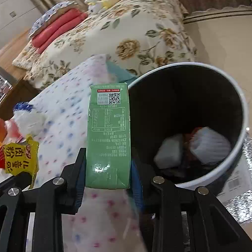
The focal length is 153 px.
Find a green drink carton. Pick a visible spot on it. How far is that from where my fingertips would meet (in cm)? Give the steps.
Where the fingertips would meet: at (107, 154), depth ≈ 12.9 cm
Green drink carton: at (108, 136), depth ≈ 10.9 cm
Forward = object depth - fingertip depth = 10.9 - 12.9 = -2.0 cm
Right of the fingertips ≈ 0.0 cm
Down from the fingertips ≈ -2.0 cm
Straight-line distance = √(forward² + right² + down²) = √((-2.0)² + 0.0² + (-2.0)²) = 2.8 cm
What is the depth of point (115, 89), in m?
0.124
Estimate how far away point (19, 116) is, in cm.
27.9
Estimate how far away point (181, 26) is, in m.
0.676
